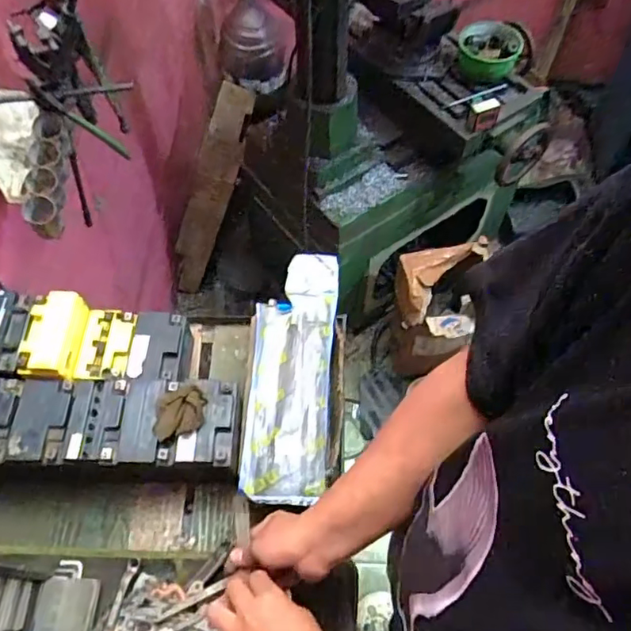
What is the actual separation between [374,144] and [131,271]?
29.26 inches

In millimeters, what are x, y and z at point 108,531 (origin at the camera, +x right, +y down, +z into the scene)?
(-272, 283, 727)

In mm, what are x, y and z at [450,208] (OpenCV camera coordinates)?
(339, -267, 1391)

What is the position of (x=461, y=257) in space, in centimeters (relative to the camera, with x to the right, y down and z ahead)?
(33.7, -13.4, 127.8)

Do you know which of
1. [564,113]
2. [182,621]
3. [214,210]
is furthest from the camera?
[564,113]

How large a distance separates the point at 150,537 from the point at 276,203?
935 millimetres

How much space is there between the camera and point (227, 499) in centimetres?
74.7

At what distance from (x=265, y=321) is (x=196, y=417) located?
179mm

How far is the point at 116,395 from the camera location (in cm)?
71.4

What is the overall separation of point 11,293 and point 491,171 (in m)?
1.058

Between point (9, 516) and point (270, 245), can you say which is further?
point (270, 245)

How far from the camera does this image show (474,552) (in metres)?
0.385

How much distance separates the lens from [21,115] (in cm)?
75.8

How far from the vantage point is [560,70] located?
5.779 ft

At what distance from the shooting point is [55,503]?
73.5 centimetres

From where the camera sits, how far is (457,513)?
0.420 meters

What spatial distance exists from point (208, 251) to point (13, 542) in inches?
39.59

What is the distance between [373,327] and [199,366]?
2.958 ft

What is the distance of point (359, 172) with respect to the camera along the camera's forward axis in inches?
49.39

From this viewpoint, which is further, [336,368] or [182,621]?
[336,368]

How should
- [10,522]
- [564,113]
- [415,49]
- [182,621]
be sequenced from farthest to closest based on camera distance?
[564,113], [415,49], [10,522], [182,621]

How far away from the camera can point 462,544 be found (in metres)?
0.401

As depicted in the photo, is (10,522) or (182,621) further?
(10,522)
